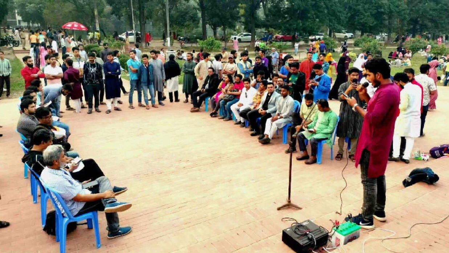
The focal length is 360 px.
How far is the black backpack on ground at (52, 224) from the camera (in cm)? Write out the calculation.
Edges: (44, 225), (77, 225)
Actual size ≈ 37.3 cm
Size in the image = 77 − 44 = 33 px
Distance from the camera = focal length × actual size / size in the image = 360 × 37.3 / 33 = 406.9 cm
